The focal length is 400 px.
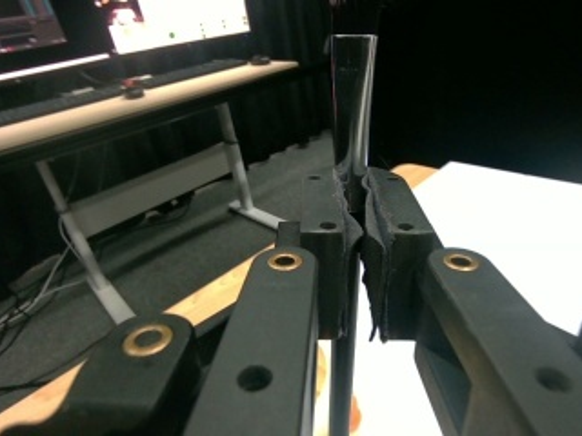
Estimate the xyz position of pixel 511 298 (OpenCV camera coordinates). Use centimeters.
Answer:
(3.7, 1.4, 6.3)

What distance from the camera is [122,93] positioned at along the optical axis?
4.496 feet

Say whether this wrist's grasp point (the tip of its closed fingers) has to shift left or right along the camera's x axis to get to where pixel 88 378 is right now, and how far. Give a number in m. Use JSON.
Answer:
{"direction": "left", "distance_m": 0.040}

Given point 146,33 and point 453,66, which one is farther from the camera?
point 146,33

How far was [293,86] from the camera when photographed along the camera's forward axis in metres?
2.614

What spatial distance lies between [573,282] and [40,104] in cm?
149.0

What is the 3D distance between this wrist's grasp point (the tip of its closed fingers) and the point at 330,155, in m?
2.564

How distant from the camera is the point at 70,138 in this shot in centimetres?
96.3

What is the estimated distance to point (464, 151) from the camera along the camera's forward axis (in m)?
1.294

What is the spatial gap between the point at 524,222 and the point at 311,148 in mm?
2366

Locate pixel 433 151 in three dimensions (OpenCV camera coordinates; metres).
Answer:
(0.527, -0.245, 1.415)

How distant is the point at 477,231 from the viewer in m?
0.489

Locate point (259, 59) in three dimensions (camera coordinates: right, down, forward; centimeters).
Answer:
(-12.2, -62.5, 156.1)

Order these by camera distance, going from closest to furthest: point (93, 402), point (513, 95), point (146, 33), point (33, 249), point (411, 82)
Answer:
point (93, 402) → point (513, 95) → point (411, 82) → point (146, 33) → point (33, 249)

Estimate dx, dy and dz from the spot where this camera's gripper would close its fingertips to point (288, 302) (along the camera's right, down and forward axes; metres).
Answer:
(-0.014, 0.019, -0.041)

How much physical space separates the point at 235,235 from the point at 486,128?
3.937ft

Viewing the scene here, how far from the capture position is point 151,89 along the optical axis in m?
1.411

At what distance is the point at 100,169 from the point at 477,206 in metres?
1.576

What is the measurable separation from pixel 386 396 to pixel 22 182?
6.072ft

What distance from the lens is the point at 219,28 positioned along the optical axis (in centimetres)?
168.3

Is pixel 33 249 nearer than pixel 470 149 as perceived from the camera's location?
No

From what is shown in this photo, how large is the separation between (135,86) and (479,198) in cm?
128.7

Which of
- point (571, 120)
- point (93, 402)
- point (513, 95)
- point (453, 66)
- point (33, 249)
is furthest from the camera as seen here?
point (33, 249)

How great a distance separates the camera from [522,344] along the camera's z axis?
5.4 cm

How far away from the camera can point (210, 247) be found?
1.863 metres

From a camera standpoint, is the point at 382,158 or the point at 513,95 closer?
the point at 513,95

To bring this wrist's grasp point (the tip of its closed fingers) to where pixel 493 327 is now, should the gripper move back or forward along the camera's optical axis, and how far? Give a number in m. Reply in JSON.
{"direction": "back", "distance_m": 0.050}
